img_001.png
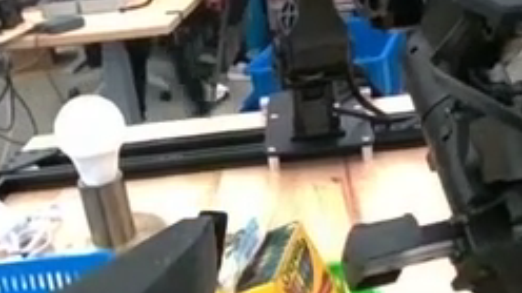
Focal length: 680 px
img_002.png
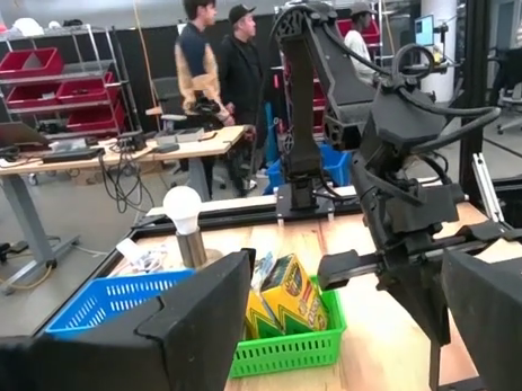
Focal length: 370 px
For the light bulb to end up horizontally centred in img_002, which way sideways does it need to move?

right

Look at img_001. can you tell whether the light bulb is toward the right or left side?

left

